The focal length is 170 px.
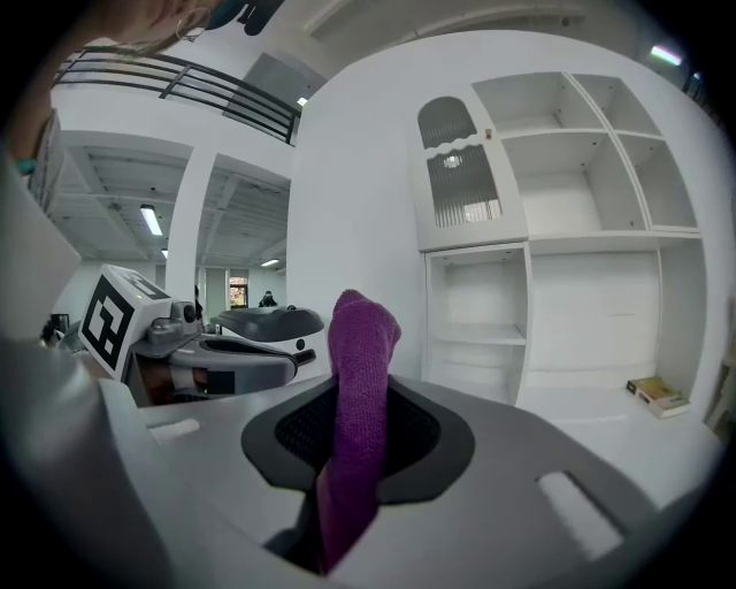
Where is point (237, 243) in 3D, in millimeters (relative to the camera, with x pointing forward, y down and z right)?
(3714, -1157, -3219)

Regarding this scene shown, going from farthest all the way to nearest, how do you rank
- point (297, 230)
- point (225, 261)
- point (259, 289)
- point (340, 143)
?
point (259, 289) → point (225, 261) → point (297, 230) → point (340, 143)

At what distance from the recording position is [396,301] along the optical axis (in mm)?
840

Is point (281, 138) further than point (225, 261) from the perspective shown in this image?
No

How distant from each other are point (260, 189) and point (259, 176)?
0.594 metres

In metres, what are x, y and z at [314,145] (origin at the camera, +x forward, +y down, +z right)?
(1.347, -1.377, -0.490)

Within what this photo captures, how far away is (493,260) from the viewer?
0.519 m

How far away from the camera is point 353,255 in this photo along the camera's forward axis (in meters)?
1.016

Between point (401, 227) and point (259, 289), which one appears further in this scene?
point (259, 289)

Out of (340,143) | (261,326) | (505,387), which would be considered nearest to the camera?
(505,387)

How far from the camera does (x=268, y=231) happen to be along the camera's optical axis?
3.353 metres

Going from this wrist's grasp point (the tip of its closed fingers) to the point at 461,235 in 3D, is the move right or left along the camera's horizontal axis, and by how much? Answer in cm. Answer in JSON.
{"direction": "right", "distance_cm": 26.5}

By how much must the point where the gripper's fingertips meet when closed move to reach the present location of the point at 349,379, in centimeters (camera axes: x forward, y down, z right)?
(-3.0, -1.1, -0.1)

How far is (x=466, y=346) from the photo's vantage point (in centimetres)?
62.5

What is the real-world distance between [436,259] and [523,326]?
0.317 metres

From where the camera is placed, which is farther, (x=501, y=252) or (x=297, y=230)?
(x=297, y=230)

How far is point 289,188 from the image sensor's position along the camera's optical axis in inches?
67.81

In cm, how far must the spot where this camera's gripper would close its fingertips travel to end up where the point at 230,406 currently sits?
7.3

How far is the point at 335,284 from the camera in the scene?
3.661 feet

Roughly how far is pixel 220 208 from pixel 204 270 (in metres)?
4.328

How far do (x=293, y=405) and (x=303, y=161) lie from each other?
6.625 feet

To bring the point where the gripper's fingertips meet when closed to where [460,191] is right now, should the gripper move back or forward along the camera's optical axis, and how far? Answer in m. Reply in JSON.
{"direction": "forward", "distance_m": 0.311}

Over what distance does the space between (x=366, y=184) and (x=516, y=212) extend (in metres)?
0.852

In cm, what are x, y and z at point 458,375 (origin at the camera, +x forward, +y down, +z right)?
(63.1, 36.0, 38.6)

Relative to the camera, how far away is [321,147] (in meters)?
1.270

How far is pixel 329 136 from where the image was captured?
3.978 ft

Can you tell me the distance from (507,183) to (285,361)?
1.934ft
